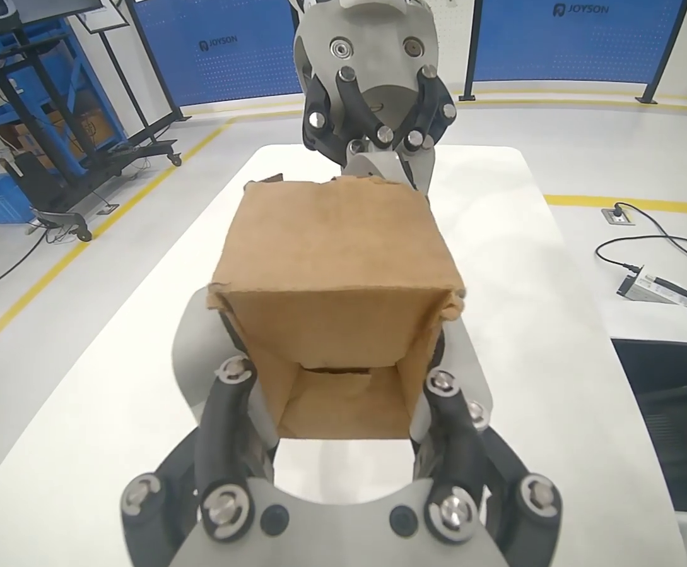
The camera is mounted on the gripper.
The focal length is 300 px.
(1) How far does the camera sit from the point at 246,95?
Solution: 3.03 m
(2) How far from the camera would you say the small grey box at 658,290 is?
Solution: 0.97 m
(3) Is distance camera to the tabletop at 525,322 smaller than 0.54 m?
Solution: yes
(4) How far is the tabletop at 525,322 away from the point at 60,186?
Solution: 2.58 m
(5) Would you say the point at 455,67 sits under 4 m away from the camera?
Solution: yes
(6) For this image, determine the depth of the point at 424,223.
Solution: 0.10 m
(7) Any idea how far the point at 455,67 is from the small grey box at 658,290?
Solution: 2.45 m
